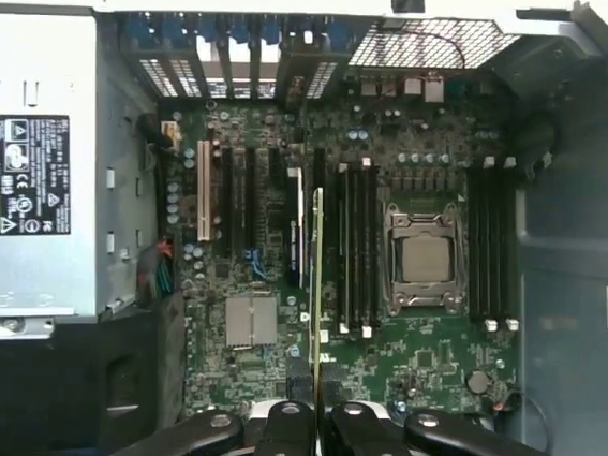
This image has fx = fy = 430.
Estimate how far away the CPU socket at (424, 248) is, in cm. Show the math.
Actual size ≈ 8.4 cm
Opposite edges: (424, 214), (424, 306)
Apparent size = 306 − 214 = 92 px
Distance from the camera = focal length × actual size ÷ apparent size = 430 × 8.4 ÷ 92 = 39.3 cm
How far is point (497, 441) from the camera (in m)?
0.098
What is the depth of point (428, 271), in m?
0.384
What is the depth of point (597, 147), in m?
0.303
